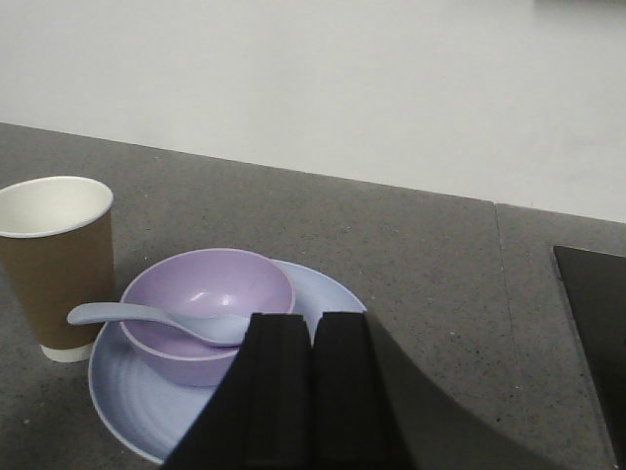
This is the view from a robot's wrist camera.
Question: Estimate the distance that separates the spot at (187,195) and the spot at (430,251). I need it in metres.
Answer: 0.322 m

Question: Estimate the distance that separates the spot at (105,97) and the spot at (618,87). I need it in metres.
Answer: 0.706 m

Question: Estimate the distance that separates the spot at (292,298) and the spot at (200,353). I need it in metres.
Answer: 0.089 m

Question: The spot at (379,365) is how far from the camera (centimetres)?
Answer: 9.0 cm

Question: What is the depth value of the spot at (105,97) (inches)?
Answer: 29.9 in

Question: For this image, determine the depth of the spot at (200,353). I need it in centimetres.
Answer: 39.4 cm

